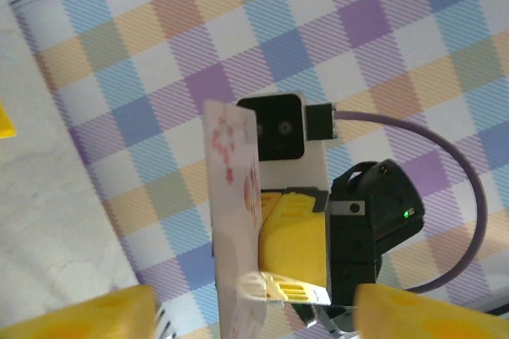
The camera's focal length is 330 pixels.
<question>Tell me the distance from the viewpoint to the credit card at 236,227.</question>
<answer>About 10 centimeters</answer>
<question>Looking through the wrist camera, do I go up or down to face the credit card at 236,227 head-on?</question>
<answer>Up</answer>
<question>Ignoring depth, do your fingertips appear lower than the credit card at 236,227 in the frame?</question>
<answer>Yes</answer>
